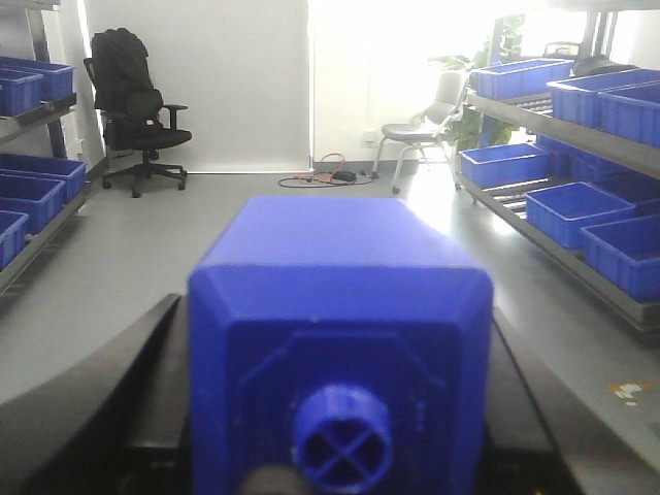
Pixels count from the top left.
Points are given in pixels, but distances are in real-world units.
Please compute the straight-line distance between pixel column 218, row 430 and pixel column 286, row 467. 10 mm
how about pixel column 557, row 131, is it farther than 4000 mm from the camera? Nope
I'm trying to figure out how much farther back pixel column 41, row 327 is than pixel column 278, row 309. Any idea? 1905 mm
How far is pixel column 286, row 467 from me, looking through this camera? 68 mm
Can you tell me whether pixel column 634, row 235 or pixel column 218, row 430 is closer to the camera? Pixel column 218, row 430
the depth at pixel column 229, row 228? 94 mm
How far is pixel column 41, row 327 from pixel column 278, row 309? 2211 mm
